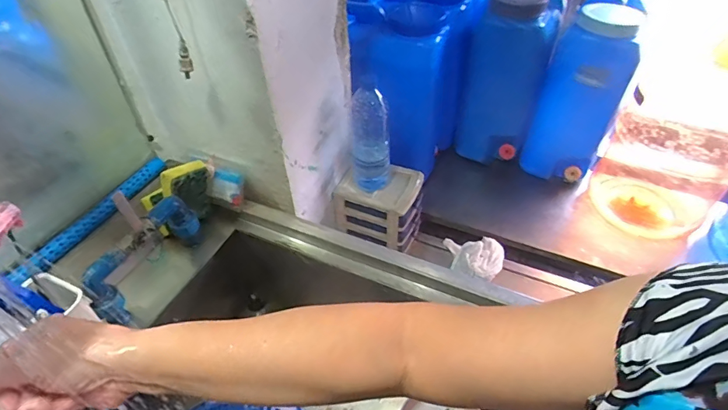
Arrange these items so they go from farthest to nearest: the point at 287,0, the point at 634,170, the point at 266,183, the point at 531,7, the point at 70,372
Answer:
the point at 634,170 > the point at 531,7 > the point at 266,183 > the point at 287,0 > the point at 70,372

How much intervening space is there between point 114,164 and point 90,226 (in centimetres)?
10.7

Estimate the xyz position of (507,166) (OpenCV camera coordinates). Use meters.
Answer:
(0.403, -0.109, 1.184)

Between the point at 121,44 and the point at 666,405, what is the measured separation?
79.9 cm

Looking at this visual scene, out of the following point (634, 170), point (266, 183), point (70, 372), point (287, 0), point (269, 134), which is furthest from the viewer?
point (634, 170)

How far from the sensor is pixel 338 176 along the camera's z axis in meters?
0.942

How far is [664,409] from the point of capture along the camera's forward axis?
213 millimetres

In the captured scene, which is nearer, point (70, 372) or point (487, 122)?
point (70, 372)

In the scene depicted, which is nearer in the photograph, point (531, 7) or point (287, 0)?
point (287, 0)

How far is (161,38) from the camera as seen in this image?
635 mm

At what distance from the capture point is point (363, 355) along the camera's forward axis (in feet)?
1.108

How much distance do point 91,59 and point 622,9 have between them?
1094 millimetres

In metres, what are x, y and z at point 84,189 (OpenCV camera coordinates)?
(-0.449, -0.025, 0.679)

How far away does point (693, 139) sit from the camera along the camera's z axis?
2.756 ft

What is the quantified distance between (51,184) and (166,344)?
0.462 metres

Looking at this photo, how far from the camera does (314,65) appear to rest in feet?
2.386

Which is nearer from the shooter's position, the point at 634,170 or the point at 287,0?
the point at 287,0

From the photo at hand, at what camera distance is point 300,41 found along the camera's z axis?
26.16 inches

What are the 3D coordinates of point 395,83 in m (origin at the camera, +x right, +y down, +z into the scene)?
(0.082, -0.314, 1.090)

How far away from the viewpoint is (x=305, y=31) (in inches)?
26.55

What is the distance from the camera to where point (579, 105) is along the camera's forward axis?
1.114m

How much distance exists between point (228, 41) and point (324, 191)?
1.241 feet

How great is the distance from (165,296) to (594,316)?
0.648 meters
